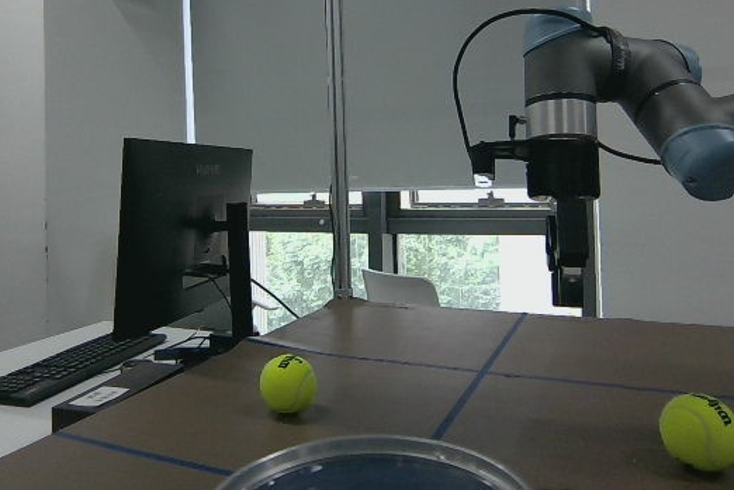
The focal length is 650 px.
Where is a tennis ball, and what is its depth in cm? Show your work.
Position in the image: (700, 428)
Edge pixels: (686, 462), (717, 400)
Apparent span = √((717 − 686)² + (462 − 400)²) = 69 px
Physical span ≈ 6.5 cm
Distance from the camera = focal length × physical span ÷ apparent span = 650 × 6.5 ÷ 69 = 61.2 cm
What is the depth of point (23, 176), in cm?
231.5
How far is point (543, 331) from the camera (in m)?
1.132
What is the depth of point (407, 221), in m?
2.927
